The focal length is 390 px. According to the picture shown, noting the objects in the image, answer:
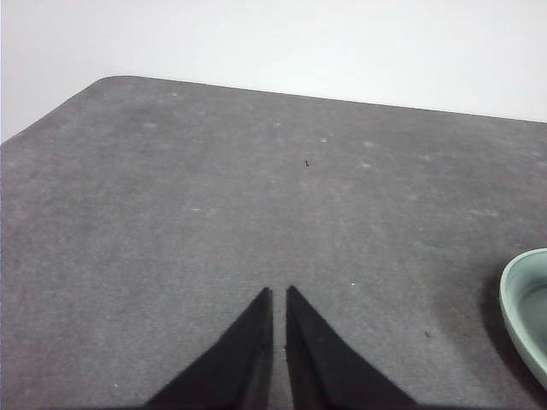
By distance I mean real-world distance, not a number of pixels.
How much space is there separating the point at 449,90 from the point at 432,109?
0.043 m

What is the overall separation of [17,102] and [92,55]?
17.8 cm

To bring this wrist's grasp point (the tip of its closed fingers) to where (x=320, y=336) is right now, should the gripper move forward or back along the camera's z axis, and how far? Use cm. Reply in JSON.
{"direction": "back", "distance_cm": 3.4}

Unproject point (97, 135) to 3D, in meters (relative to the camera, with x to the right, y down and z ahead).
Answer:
(-0.225, -0.087, 0.481)

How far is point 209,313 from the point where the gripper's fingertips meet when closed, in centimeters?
15.9

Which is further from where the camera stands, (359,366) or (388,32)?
(388,32)

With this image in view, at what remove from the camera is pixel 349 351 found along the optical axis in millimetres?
84

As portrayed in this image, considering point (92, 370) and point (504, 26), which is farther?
point (504, 26)

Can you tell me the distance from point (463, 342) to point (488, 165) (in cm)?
34.9

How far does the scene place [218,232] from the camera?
344 millimetres

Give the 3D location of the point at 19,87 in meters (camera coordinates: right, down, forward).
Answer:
(-0.468, -0.212, 0.698)

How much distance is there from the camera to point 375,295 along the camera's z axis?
0.301 m

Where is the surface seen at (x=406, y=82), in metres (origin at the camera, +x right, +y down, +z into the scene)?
(0.226, -0.220, 0.696)

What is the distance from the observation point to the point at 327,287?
302 mm

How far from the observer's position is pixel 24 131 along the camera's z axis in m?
0.466

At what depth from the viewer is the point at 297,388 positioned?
0.330 ft

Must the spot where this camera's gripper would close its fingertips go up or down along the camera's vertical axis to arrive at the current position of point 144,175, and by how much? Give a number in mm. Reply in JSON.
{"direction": "up", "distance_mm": 62}

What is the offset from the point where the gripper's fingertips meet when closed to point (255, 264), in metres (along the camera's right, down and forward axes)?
(-0.020, 0.018, 0.192)

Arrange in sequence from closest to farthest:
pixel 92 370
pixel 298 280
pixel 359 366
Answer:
1. pixel 359 366
2. pixel 92 370
3. pixel 298 280

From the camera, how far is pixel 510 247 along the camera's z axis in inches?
14.87

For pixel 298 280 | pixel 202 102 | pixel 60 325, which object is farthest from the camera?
pixel 202 102

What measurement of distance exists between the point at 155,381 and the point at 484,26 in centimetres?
70.9

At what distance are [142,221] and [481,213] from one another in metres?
0.351

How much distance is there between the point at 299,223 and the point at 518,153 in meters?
0.420

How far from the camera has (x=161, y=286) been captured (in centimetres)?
28.4

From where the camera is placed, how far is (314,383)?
0.074m

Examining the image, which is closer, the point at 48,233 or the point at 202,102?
the point at 48,233
